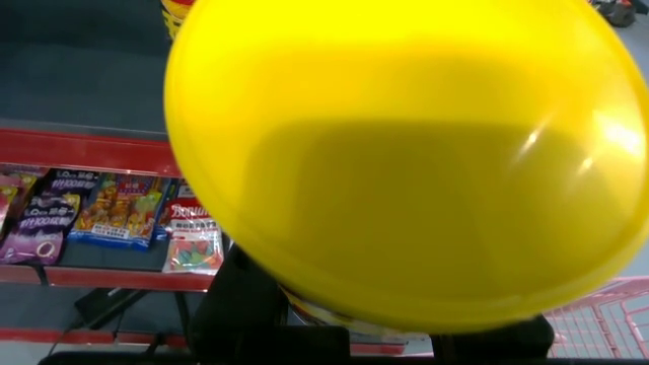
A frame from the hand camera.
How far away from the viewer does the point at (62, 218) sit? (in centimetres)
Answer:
71.1 centimetres
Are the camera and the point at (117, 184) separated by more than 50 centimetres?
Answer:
yes
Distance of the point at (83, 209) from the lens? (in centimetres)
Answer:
71.8 centimetres
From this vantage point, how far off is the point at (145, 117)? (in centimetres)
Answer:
36.8 centimetres
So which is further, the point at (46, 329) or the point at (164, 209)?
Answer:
the point at (46, 329)
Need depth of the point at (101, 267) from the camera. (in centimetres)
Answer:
68.0 centimetres
